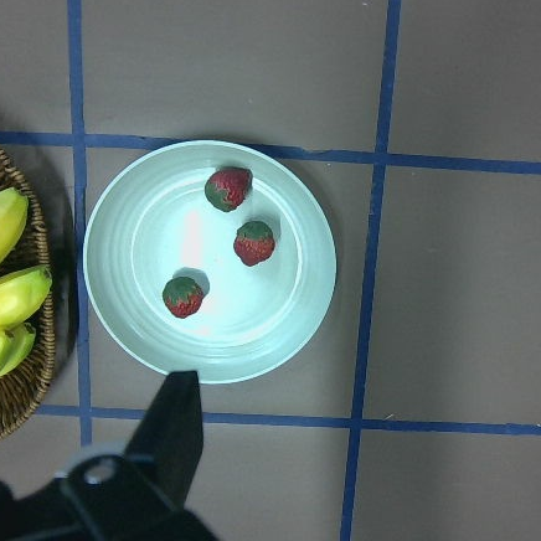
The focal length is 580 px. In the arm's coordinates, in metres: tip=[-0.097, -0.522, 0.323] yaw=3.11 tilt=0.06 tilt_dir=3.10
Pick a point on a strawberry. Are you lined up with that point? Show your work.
Strawberry: pixel (227, 187)
Spot straight below the gripper: (333, 207)
Offset right in the image ~ -0.080 m
Offset up in the image ~ 0.022 m
Image right, in the arm's axes = (cos(yaw), sin(yaw)) = (cos(3.11), sin(3.11)) = (-1.000, 0.032)
Image up, in the arm's axes = (-sin(yaw), cos(yaw)) = (-0.032, -1.000)
Move = offset right * image right + offset up * image up = -0.080 * (-1.000, 0.032) + 0.022 * (-0.032, -1.000) = (0.079, -0.025) m
Target = tip + move = (-0.097, -0.522) + (0.079, -0.025) = (-0.018, -0.547) m
Length of the move = sqrt(0.079**2 + (-0.025)**2) = 0.083 m
Lined up (within 0.02 m)? 0.083 >= 0.02, so no
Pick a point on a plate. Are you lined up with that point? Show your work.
Plate: pixel (153, 231)
Spot straight below the gripper: (333, 207)
Offset right in the image ~ -0.146 m
Offset up in the image ~ -0.015 m
Image right, in the arm's axes = (cos(yaw), sin(yaw)) = (cos(3.11), sin(3.11)) = (-1.000, 0.032)
Image up, in the arm's axes = (-sin(yaw), cos(yaw)) = (-0.032, -1.000)
Move = offset right * image right + offset up * image up = -0.146 * (-1.000, 0.032) + (-0.015) * (-0.032, -1.000) = (0.146, 0.010) m
Target = tip + move = (-0.097, -0.522) + (0.146, 0.010) = (0.049, -0.512) m
Length of the move = sqrt(0.146**2 + 0.010**2) = 0.146 m
Lined up (within 0.02 m)? 0.146 >= 0.02, so no
